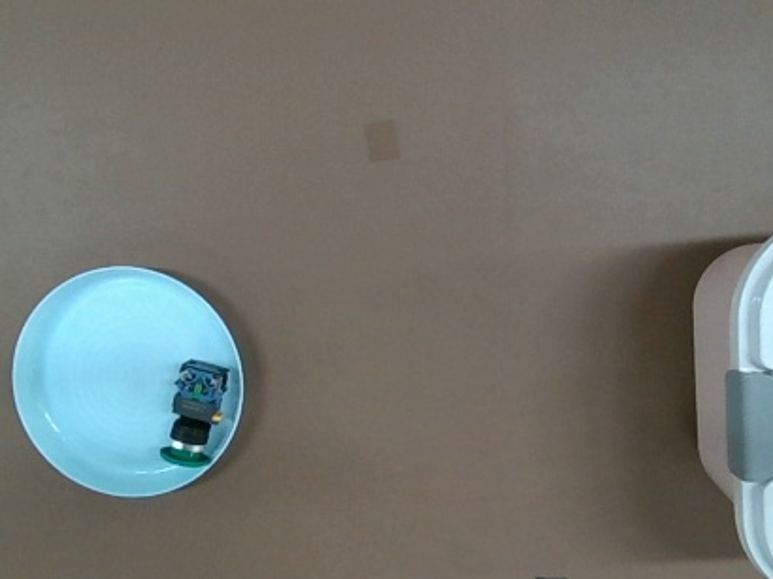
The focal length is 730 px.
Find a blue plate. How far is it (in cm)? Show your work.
Pixel: (104, 347)
Edges: (14, 381), (242, 381)
Apparent span = 242 − 14 = 228 px
Actual span ≈ 18.2 cm
Distance from the camera = focal length × actual span / apparent span = 730 × 18.2 / 228 = 58.3 cm
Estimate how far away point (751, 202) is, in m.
0.55
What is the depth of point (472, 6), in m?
0.54
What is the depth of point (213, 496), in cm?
59.8
